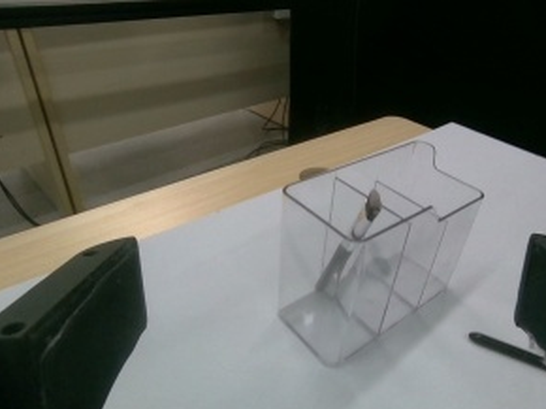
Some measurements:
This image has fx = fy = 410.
Prompt: I'm curious how wide the organizer is.
[a] 15 centimetres [b] 8 centimetres
Response: [a] 15 centimetres

Prompt: Looking at this photo, what's the depth of the organizer?
[a] 21 centimetres [b] 9 centimetres [c] 13 centimetres [d] 5 centimetres
Response: [a] 21 centimetres

